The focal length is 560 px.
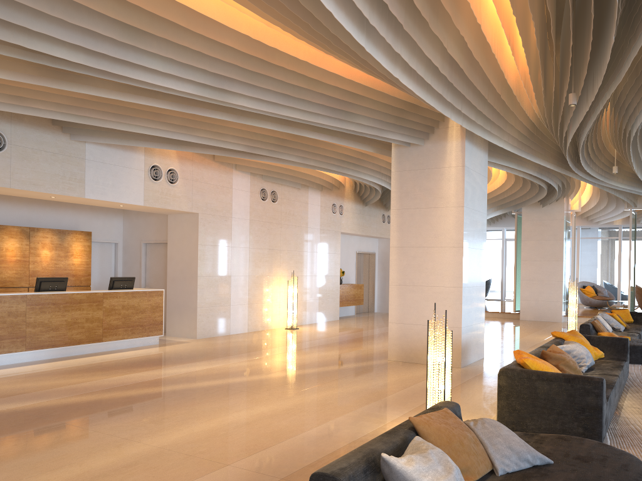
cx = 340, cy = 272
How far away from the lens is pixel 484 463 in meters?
3.21

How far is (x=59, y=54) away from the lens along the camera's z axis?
5.38 metres

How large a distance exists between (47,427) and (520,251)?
15777 millimetres

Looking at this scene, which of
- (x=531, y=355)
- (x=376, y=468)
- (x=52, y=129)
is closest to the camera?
(x=376, y=468)

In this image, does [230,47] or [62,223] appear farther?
[62,223]

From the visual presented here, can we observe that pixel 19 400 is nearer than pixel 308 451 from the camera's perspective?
No

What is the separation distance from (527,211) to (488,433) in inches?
593

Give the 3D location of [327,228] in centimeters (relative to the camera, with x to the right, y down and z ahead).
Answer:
(-36, -124, 1577)

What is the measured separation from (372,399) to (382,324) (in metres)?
8.80

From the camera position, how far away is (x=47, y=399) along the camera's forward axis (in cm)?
612

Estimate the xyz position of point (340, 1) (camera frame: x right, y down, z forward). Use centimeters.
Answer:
(0, -220, 450)

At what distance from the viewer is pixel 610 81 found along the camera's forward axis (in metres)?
6.14

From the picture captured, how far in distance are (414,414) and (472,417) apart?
593 millimetres

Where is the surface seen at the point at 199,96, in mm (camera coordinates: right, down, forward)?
(-1695, -2119, 6672)

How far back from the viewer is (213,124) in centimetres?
887

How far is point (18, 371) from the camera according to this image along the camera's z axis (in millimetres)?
7685

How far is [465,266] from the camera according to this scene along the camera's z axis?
8.68 m

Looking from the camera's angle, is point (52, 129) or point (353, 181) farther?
point (353, 181)

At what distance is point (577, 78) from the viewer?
6799 mm

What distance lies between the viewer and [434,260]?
8818 millimetres

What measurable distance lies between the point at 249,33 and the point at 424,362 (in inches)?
217

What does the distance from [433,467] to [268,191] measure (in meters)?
11.3

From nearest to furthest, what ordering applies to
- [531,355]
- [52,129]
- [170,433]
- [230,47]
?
[170,433] < [531,355] < [230,47] < [52,129]
